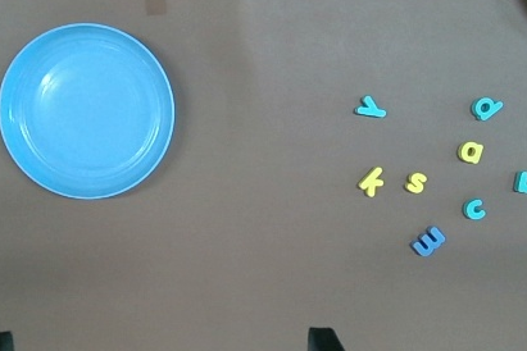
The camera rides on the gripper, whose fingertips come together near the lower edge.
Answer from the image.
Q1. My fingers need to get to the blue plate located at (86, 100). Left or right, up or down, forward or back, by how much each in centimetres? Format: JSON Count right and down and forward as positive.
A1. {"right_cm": -11.6, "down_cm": -8.5, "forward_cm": 42.1}

